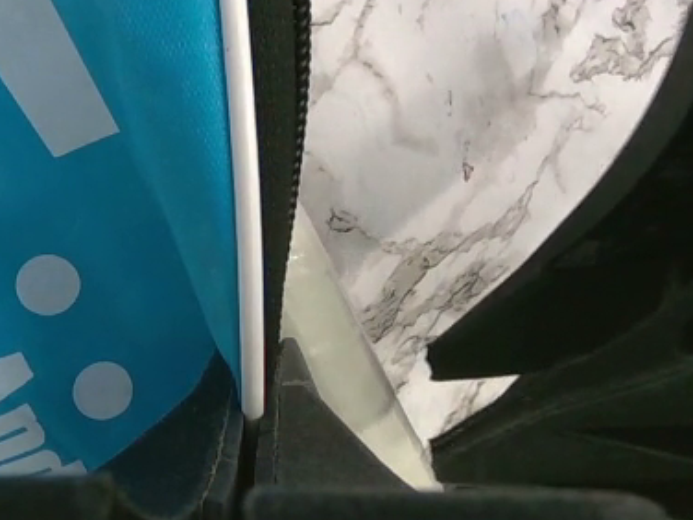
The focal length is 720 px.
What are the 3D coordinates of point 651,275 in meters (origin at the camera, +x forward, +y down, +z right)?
(0.194, 0.004, 0.079)

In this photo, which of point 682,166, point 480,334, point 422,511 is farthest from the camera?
point 480,334

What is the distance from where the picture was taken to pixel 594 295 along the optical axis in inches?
7.85

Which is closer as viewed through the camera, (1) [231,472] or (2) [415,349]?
(1) [231,472]

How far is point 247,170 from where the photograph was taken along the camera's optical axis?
0.10 metres

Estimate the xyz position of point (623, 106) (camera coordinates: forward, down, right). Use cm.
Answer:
(37.0, -7.7, 13.8)

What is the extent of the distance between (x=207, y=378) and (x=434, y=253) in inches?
7.46

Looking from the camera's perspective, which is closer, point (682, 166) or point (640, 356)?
point (640, 356)

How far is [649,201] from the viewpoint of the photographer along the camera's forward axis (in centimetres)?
18.0

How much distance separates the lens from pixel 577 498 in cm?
3.4

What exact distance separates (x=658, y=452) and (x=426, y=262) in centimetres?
13.8

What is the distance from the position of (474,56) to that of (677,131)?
13.7 cm

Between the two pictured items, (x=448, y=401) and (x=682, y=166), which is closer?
(x=682, y=166)

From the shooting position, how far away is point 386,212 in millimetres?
274

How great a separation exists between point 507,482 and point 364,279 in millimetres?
104

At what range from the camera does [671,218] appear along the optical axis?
18.3 cm

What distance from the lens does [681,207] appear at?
181 millimetres

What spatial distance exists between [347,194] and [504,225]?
93 mm

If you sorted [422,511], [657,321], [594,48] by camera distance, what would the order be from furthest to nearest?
[594,48]
[657,321]
[422,511]

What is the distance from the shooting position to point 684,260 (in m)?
0.19

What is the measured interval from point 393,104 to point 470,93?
0.141ft

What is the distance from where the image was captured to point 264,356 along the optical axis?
0.11m

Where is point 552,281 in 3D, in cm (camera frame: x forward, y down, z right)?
(19.7, 0.6, 5.5)
